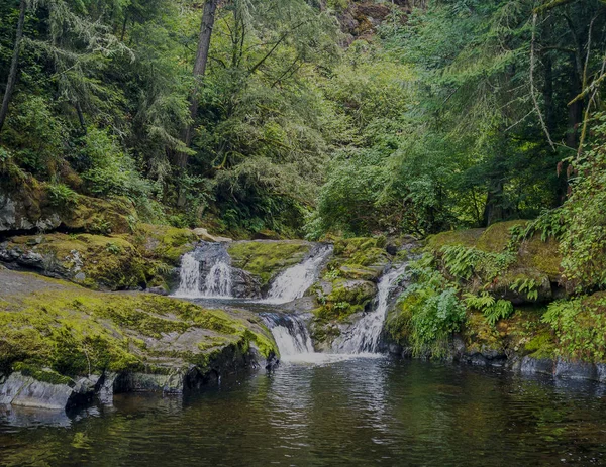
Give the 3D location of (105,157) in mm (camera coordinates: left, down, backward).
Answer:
(5695, -2185, -15656)

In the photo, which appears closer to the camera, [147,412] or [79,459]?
[79,459]

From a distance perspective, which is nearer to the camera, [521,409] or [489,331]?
[521,409]

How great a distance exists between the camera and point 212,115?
23.8 metres

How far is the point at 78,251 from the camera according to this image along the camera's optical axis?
1305 cm

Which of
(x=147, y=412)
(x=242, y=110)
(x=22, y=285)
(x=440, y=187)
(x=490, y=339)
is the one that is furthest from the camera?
(x=242, y=110)

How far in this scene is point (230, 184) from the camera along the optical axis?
22.3 meters

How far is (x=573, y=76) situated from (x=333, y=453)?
34.9 ft

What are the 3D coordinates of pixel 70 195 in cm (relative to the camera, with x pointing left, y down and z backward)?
(586, -97, -1366)

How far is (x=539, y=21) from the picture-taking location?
35.6 feet

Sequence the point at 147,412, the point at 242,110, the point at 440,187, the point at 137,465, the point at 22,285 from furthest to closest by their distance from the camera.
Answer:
1. the point at 242,110
2. the point at 440,187
3. the point at 22,285
4. the point at 147,412
5. the point at 137,465

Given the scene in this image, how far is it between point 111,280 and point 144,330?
5.23m

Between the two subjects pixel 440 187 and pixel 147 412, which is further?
pixel 440 187

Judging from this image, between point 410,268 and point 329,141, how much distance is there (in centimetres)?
1423

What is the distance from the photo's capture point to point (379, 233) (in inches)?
732

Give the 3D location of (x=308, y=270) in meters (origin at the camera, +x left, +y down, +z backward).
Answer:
(-0.16, 1.08, -15.73)

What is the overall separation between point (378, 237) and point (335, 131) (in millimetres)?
12317

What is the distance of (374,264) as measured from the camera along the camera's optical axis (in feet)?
47.1

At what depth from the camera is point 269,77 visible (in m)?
23.9

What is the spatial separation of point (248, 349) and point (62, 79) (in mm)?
9227

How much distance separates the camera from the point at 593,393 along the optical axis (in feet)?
26.6

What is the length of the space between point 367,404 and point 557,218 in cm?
617

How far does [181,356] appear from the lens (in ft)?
26.0
